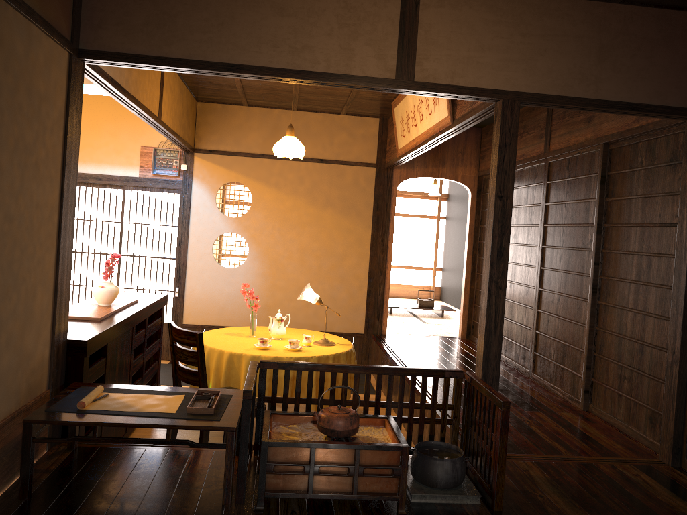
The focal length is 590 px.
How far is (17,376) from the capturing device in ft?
8.63

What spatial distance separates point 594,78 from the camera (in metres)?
3.32

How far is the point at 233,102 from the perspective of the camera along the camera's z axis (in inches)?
271

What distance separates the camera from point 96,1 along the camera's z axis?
3.05 meters

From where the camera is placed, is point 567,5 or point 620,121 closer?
point 567,5

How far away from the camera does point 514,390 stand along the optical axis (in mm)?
4907

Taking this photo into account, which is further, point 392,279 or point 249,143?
point 392,279

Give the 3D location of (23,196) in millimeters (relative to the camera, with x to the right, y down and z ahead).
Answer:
(-1380, -188, 2567)

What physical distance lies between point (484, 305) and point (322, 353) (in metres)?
1.67

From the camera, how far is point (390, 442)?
9.00 feet

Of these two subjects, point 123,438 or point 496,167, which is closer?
point 123,438

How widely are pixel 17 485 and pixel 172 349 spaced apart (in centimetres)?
148

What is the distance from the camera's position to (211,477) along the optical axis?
9.26 ft

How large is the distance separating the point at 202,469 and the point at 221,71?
2019 mm

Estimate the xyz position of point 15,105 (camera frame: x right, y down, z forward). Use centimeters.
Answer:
(-134, -55, 243)

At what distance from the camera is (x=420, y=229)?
15.8m

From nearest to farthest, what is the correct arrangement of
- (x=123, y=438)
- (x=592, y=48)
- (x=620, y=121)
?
(x=123, y=438), (x=592, y=48), (x=620, y=121)

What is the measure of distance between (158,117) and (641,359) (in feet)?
13.4

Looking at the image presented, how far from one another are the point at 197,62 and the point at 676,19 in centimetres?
268

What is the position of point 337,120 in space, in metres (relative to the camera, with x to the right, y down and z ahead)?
(-0.08, -1.43, 7.07)

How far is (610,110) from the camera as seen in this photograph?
3.38 m

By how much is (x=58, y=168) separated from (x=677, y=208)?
3512 millimetres

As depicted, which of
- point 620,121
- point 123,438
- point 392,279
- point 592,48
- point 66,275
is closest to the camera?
point 123,438
